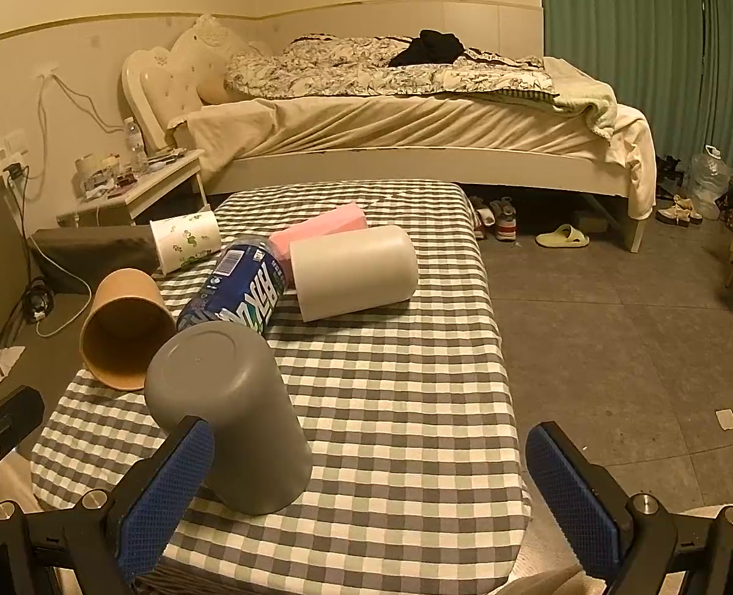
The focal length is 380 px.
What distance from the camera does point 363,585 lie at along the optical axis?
15.4 cm

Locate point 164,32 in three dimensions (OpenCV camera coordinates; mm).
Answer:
(-999, -1328, 1324)

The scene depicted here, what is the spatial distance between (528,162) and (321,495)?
1315 millimetres

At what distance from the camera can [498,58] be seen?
5.272 feet

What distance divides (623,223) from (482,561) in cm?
168.0

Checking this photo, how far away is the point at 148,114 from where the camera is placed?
48.59 inches

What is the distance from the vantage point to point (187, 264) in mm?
433

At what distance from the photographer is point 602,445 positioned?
69.1cm

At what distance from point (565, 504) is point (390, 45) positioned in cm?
206.0

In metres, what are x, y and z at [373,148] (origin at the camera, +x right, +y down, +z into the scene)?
(0.025, -0.528, 1.267)

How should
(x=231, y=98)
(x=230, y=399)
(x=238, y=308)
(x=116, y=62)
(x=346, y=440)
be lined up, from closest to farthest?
(x=230, y=399) < (x=346, y=440) < (x=238, y=308) < (x=116, y=62) < (x=231, y=98)

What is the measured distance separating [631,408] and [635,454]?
14.0cm

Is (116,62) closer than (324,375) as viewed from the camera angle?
No

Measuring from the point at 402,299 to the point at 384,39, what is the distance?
1915mm

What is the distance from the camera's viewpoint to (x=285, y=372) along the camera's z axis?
28.6cm

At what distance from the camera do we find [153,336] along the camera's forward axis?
0.322 metres

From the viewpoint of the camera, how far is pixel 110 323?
295 mm

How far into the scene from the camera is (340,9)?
6.986ft

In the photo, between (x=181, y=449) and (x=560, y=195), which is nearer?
(x=181, y=449)

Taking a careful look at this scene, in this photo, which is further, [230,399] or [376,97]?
[376,97]

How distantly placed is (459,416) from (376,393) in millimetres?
61

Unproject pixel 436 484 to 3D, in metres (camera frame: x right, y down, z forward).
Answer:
(0.041, 0.110, 0.201)

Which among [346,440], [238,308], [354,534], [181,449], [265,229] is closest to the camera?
[181,449]
